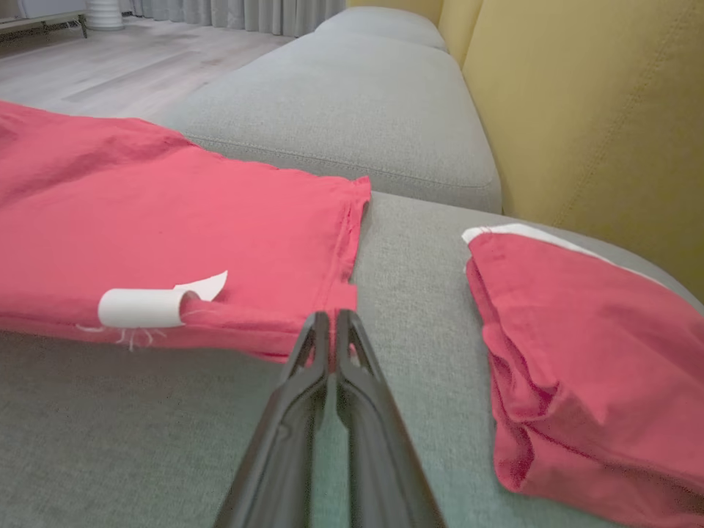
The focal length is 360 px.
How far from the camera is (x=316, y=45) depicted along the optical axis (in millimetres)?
997

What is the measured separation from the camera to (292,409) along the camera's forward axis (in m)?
0.069

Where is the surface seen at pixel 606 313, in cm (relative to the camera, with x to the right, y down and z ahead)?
(13.0, 2.6, 19.0)

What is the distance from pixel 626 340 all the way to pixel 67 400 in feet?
0.875

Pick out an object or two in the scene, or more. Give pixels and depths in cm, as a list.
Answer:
- yellow backrest [628, 110]: 41.8 cm

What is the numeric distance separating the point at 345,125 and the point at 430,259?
13.68 inches

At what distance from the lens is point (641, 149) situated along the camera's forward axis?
42.6 cm

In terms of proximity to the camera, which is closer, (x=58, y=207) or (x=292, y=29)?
(x=58, y=207)

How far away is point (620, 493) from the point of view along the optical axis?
0.484 ft

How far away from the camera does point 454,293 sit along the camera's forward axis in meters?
0.250

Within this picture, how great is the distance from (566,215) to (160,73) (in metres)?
2.155

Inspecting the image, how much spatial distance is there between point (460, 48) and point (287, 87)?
1.042 metres

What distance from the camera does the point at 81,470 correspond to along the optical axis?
0.422 feet

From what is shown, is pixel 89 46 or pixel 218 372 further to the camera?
pixel 89 46

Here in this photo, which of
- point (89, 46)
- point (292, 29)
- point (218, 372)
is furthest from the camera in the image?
point (292, 29)

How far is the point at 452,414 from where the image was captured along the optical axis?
0.177m

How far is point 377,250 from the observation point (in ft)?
0.902

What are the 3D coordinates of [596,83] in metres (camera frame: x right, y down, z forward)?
(0.290, -0.213, 0.455)
